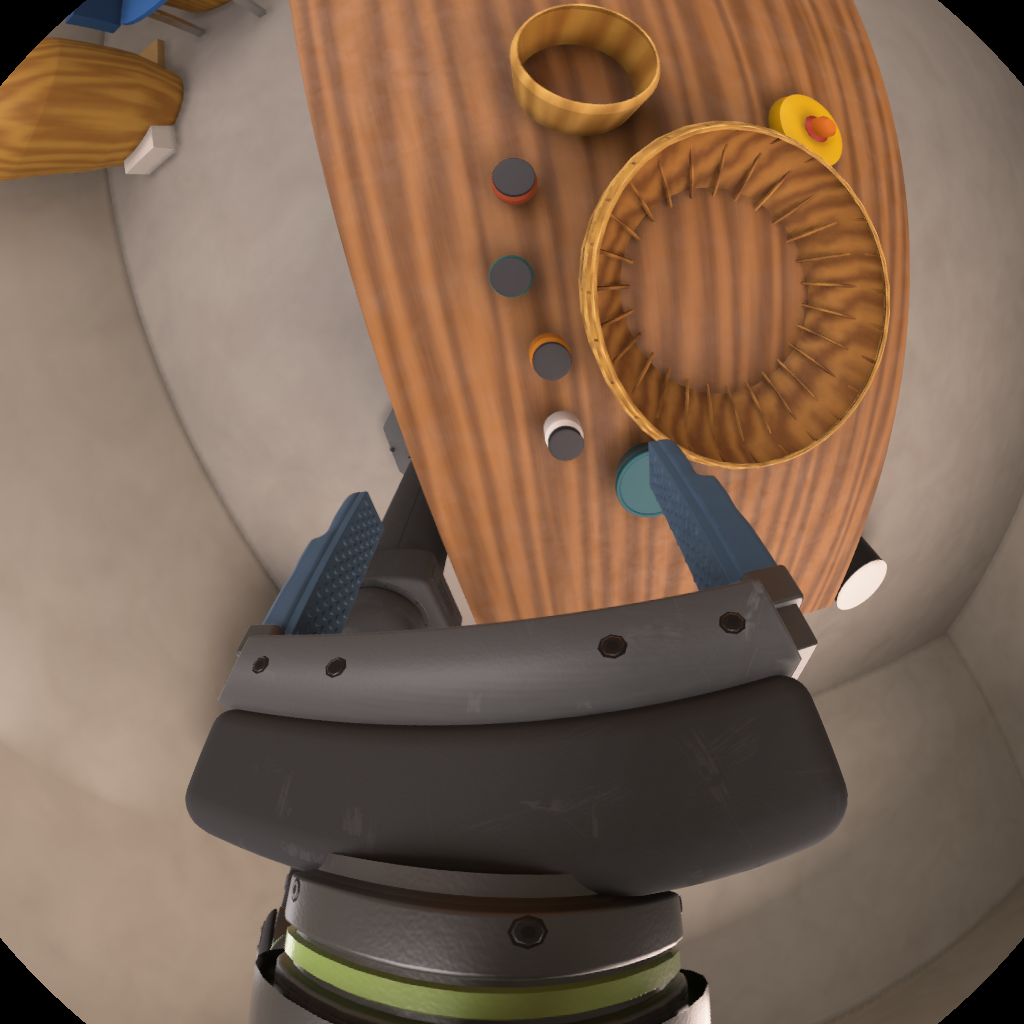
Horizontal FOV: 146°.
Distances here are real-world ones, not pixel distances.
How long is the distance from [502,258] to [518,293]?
0.177 ft

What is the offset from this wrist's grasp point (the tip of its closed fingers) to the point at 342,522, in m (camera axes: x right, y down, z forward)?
(-0.060, 0.013, -0.016)

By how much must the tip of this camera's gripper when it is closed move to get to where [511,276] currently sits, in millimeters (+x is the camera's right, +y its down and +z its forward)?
(2, -267, 263)

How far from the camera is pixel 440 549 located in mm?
838

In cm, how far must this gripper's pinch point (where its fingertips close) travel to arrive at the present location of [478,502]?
52.5

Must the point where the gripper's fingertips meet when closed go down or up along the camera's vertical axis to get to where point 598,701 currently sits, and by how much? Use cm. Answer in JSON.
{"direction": "down", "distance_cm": 3.7}

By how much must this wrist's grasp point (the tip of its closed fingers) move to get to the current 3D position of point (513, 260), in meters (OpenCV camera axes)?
(0.004, -0.284, 0.251)

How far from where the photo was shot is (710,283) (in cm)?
45.4

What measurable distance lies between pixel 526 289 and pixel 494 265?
0.05 meters

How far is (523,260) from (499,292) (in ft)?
0.18

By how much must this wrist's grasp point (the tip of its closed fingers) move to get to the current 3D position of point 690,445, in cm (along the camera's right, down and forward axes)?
(24.9, -8.2, 35.8)

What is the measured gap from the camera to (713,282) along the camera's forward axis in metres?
0.45

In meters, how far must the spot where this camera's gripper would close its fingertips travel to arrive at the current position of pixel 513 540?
0.57

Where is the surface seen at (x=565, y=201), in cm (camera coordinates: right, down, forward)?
(6.9, -39.8, 40.5)

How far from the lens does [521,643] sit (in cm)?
6.5

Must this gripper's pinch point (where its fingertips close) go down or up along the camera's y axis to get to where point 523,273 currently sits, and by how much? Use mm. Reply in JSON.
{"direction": "up", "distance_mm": 270}

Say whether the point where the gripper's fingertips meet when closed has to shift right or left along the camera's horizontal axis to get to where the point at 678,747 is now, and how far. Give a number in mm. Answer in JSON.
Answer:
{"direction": "right", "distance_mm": 24}

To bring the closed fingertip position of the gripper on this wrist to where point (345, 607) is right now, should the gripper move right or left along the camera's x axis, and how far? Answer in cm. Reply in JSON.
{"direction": "left", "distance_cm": 5.4}

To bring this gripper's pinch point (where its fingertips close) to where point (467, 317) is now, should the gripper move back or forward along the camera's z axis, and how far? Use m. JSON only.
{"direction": "forward", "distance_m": 0.347}

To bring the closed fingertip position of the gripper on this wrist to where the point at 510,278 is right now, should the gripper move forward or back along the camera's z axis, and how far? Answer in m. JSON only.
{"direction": "forward", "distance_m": 0.264}
